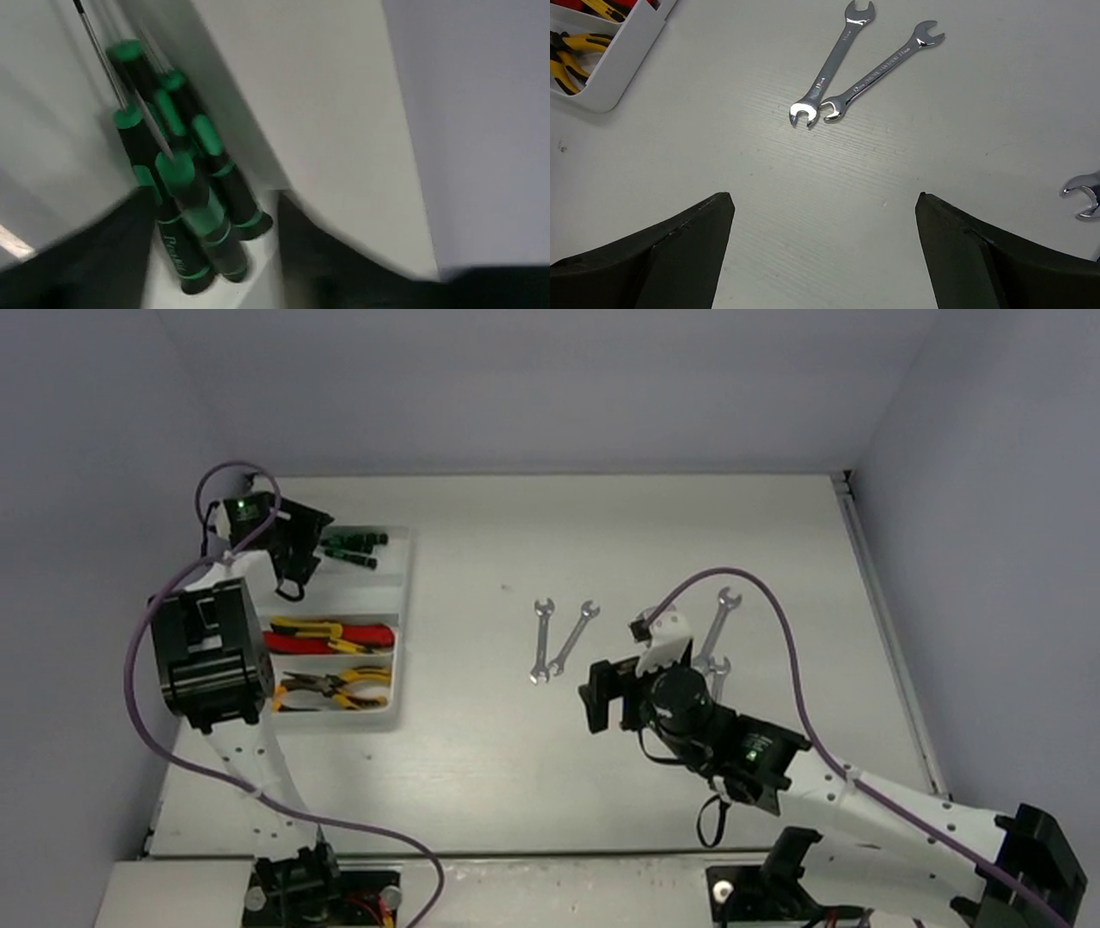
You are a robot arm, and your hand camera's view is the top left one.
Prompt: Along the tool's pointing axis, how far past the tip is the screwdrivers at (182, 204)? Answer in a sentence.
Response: To be level with the screwdrivers at (182, 204), the gripper must still advance 1 centimetre.

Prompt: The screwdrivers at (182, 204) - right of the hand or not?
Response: nope

